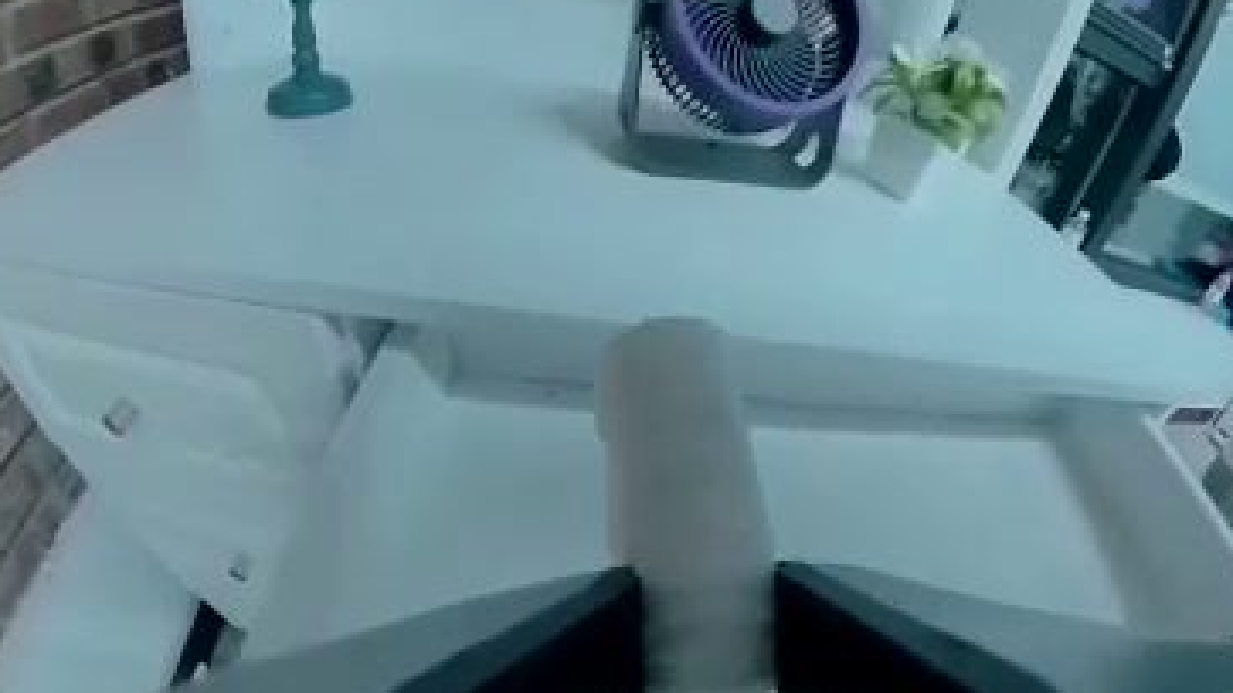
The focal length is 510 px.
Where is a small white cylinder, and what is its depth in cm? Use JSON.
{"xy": [684, 487], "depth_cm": 10.3}
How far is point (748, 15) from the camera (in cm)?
30.9
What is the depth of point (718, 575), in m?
0.096
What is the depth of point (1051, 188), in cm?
136.2
